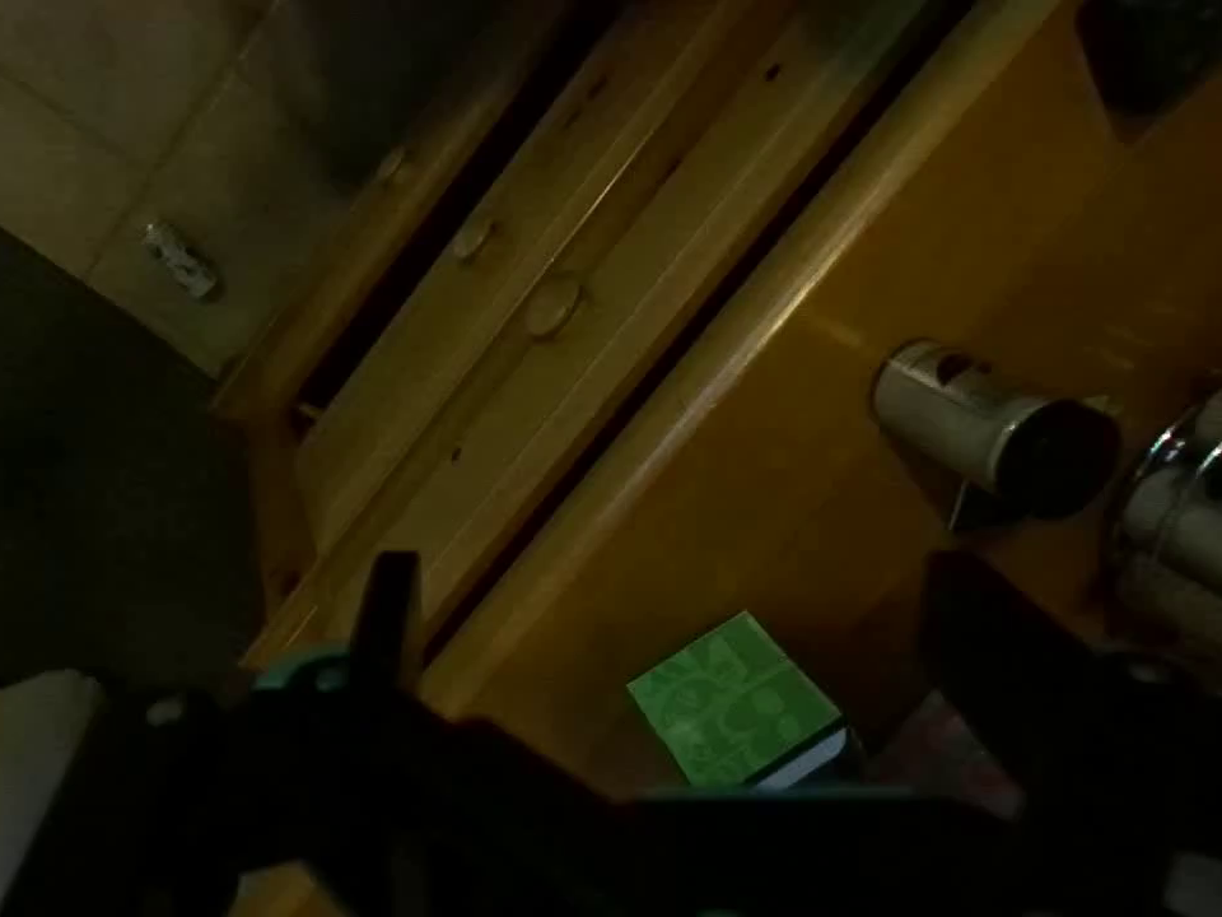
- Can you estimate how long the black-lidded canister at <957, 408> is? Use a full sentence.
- The estimated length of the black-lidded canister at <957, 408> is 10.0 cm.
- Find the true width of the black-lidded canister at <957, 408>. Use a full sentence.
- The width across the black-lidded canister at <957, 408> works out to 3.9 cm.
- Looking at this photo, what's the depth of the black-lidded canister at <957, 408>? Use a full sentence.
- The black-lidded canister at <957, 408> appears at a camera distance of 37.2 cm.
